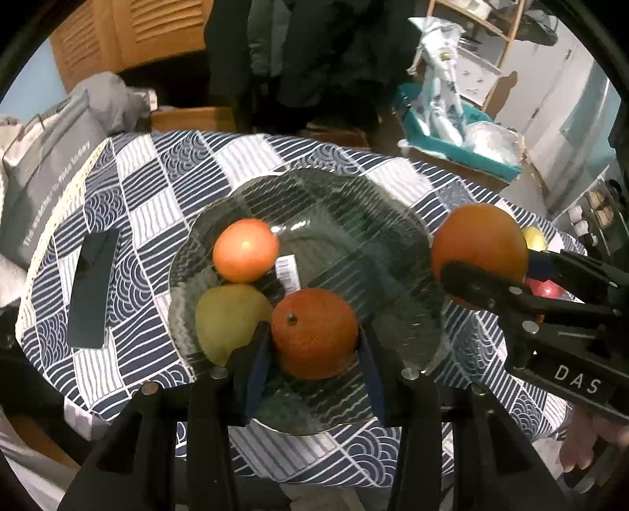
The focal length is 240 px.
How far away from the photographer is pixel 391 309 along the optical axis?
22.3cm

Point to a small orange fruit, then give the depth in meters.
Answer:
[246,250], 0.196 meters

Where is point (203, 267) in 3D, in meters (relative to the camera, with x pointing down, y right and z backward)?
(0.003, -0.106, -0.217)

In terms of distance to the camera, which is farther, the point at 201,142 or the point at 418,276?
the point at 201,142

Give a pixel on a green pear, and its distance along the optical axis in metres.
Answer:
[228,315], 0.158 metres

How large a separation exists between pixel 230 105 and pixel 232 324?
0.686 meters

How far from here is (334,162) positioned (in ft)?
0.952

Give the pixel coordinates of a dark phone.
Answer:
[92,291]

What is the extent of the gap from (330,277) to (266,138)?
0.696 feet

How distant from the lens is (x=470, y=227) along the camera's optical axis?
0.111m

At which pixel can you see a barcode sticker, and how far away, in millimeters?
(288, 273), 243 millimeters

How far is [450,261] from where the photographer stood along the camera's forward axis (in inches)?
4.57

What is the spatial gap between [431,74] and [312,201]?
0.439 metres

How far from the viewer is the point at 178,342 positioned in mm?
163

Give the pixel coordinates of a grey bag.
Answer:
(43, 169)

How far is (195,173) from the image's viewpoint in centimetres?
27.5

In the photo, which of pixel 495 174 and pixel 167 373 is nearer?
pixel 167 373

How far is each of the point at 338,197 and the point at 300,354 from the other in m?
0.198

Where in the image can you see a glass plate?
[354,220]

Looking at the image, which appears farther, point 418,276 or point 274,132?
point 274,132

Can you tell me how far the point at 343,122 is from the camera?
2.232ft

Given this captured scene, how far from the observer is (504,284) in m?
0.081

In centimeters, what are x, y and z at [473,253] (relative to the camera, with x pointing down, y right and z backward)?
(-0.6, 8.6, -10.9)
